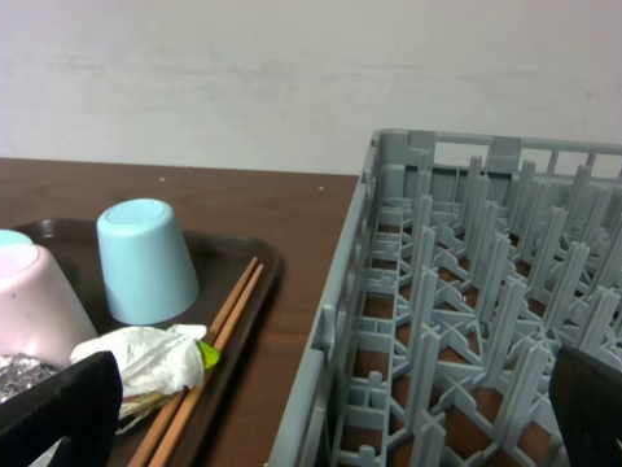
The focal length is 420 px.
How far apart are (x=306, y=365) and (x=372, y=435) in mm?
102

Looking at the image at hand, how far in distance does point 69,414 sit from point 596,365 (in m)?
0.100

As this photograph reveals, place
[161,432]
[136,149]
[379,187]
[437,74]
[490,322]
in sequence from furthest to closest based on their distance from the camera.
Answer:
[136,149]
[437,74]
[379,187]
[490,322]
[161,432]

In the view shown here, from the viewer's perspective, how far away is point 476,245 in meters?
0.402

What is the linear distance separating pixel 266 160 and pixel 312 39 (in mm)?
177

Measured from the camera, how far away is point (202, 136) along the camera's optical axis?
2.007 feet

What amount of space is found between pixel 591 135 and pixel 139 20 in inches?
23.88

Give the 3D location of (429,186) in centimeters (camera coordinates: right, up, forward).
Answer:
(13.5, 5.4, 46.9)

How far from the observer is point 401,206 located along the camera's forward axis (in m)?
0.485

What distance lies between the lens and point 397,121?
0.560m

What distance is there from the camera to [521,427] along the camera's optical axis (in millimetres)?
235

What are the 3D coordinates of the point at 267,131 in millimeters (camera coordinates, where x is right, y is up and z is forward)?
(-60, 143, 594)

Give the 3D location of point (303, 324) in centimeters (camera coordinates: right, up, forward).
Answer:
(-0.5, -7.5, 35.0)

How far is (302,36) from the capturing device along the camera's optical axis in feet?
1.726

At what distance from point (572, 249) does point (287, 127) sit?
39.7 cm

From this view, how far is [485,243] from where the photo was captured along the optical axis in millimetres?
374

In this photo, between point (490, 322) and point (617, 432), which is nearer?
point (617, 432)

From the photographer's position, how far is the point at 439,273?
1.320 ft

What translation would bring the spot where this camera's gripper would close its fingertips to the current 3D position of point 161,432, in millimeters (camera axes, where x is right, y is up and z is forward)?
(-95, -84, 161)

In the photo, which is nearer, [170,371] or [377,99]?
[170,371]

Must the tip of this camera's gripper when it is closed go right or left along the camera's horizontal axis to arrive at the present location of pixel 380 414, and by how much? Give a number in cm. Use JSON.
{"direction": "right", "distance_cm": 3.7}

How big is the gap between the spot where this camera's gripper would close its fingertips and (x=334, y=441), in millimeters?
169

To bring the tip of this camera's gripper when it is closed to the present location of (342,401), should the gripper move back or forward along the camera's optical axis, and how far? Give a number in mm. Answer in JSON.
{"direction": "forward", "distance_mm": 159}

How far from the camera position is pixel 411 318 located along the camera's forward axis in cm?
33.8

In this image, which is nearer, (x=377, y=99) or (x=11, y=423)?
(x=11, y=423)

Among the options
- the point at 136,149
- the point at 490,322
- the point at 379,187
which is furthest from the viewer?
the point at 136,149

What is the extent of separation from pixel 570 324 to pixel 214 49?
0.509 meters
